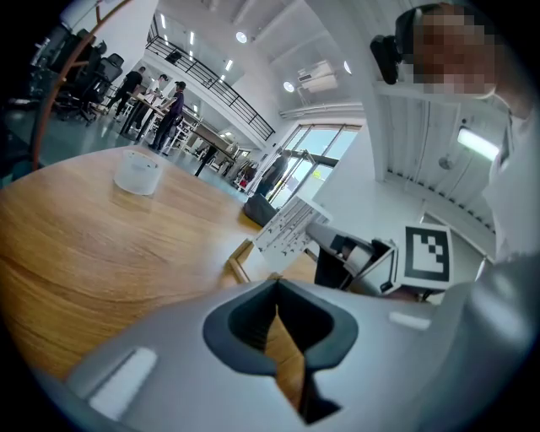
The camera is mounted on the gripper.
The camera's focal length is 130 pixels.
(1) Guess how far the point at (209, 107) is from the lens. Round it.
Solution: I'd estimate 3.9 m.
(2) The point at (334, 153) is less than 2 m from camera, true? Answer yes or no.
Solution: No
(3) Estimate how far from the lens the point at (162, 139) is. Round it.
Solution: About 2.0 m from the camera.
(4) what's the real distance the point at (334, 153) to the point at (209, 107)
Round it.
Solution: approx 5.0 m
(5) How far do you reckon the point at (228, 223) is from the point at (162, 139)? Round it.
Solution: About 3.1 m apart.
